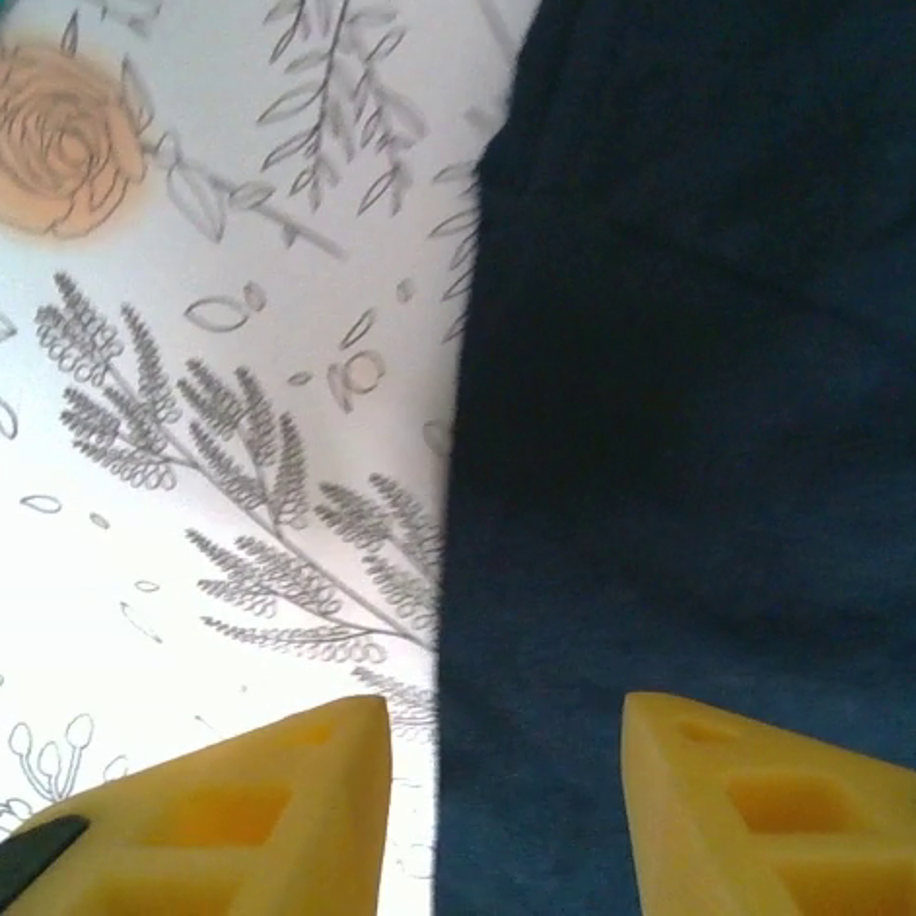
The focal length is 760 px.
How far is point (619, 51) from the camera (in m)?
0.113
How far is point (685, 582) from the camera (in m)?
0.126
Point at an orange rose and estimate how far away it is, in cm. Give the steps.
Pixel: (43, 139)
Endpoints: (10, 224), (89, 66)
Size in the image = √((89 − 10)² + (224 − 66)²) = 177 px
Physical size ≈ 2.6 cm
Distance from the camera = focal length × physical size ÷ size in the image = 760 × 2.6 ÷ 177 = 11.2 cm
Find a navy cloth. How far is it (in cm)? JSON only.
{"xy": [782, 458], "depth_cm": 12.4}
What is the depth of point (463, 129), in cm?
11.4
